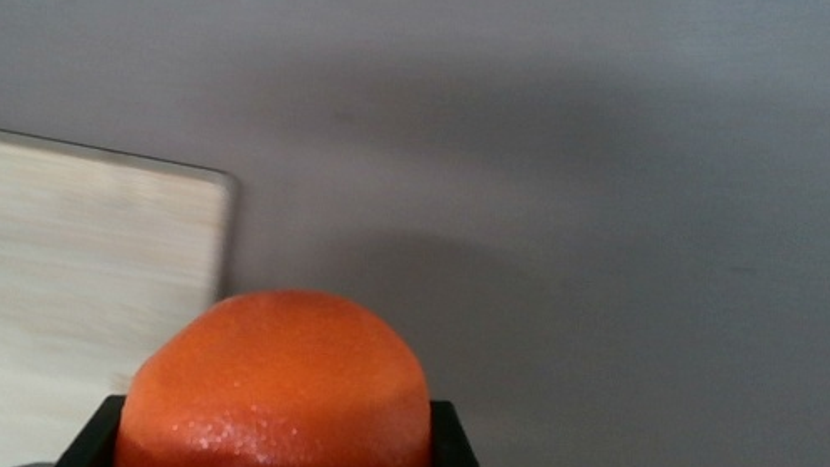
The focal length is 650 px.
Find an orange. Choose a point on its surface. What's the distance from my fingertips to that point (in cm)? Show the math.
Where the fingertips would meet: pixel (279, 448), depth ≈ 16.4 cm
Orange: pixel (271, 454), depth ≈ 12.3 cm
Ahead = object depth - fingertip depth = 12.3 - 16.4 = -4.1 cm
Right of the fingertips ≈ 0.1 cm
Down from the fingertips ≈ -1.5 cm
Total distance = √(ahead² + right² + down²) = √((-4.1)² + 0.1² + (-1.5)²) = 4.4 cm
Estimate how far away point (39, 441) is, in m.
0.265
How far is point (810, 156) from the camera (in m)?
0.239
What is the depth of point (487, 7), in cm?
22.5
